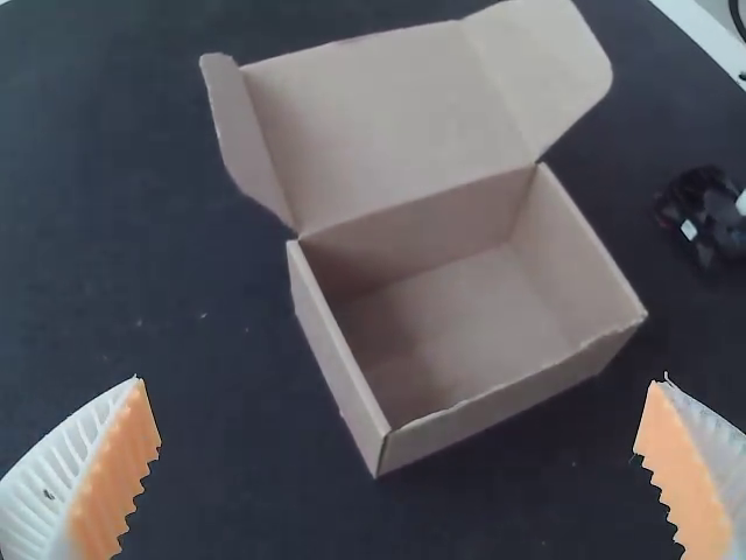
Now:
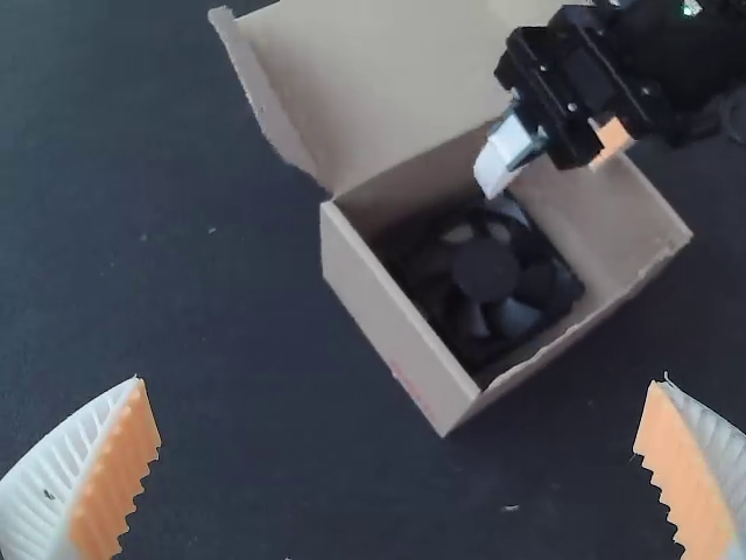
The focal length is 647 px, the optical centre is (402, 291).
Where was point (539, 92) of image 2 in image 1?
moved
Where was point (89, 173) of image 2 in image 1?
[82, 265]
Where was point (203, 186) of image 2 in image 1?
[191, 277]
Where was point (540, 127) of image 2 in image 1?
moved
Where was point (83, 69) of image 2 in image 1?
[70, 160]
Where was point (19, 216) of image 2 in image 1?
[17, 306]
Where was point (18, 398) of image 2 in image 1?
hidden
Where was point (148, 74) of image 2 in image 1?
[133, 165]
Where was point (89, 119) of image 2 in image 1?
[79, 211]
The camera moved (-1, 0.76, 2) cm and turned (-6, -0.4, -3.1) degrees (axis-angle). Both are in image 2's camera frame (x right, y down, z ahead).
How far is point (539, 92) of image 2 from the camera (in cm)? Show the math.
Match in image 1: it moved, so can't triangulate
Depth by eye ≈ 27.1 cm
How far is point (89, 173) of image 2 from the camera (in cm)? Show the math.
Match in image 1: (82, 265)
Lens distortion: too large to triangulate
Depth by eye ≈ 41.3 cm
